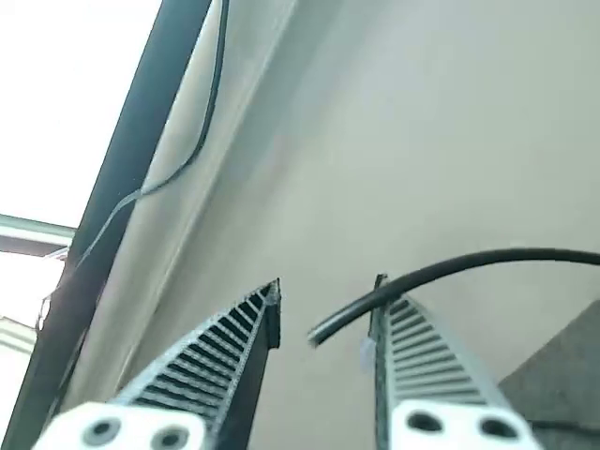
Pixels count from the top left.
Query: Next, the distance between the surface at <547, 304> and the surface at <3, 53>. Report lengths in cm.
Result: It's about 47.6 centimetres.
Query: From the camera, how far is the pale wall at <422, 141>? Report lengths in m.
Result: Approximately 0.240 metres.
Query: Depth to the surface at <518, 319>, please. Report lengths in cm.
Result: 28.6 centimetres.
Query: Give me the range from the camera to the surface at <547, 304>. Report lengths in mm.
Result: Around 279 millimetres.
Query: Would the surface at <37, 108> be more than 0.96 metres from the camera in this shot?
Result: No
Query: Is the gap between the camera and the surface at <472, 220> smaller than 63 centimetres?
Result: Yes
